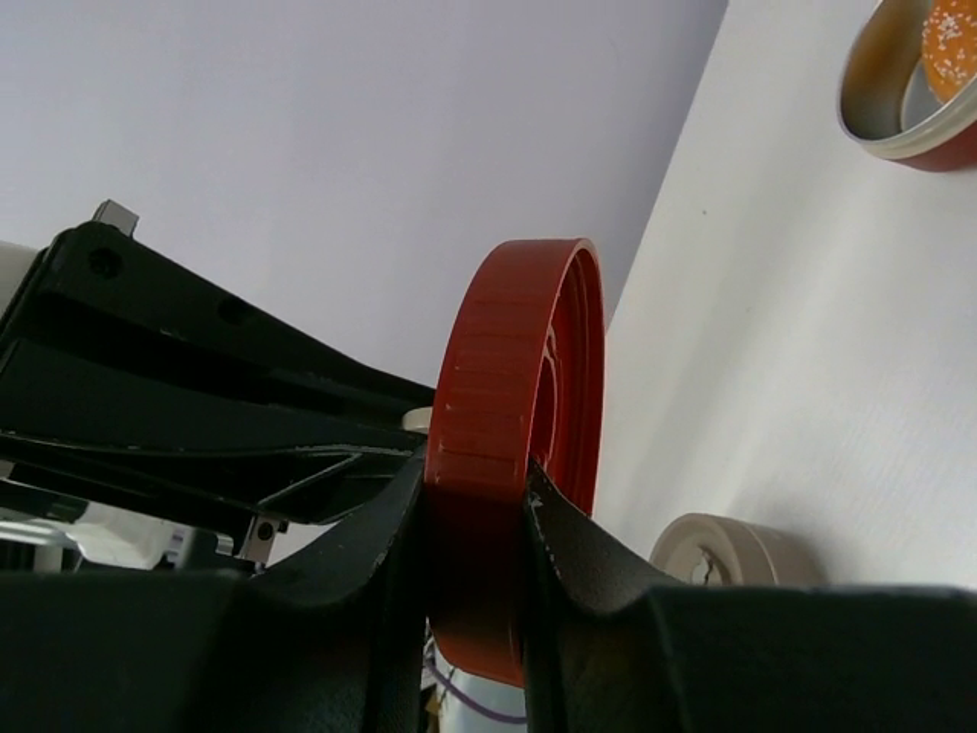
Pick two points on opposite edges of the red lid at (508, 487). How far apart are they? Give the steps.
Real size ≈ 9.6 cm
Opposite edges: (487, 677), (536, 240)
Apparent size = √((536 - 487)² + (677 - 240)²) = 440 px
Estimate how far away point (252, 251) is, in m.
0.759
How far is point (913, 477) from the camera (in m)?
0.316
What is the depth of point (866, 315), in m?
0.373
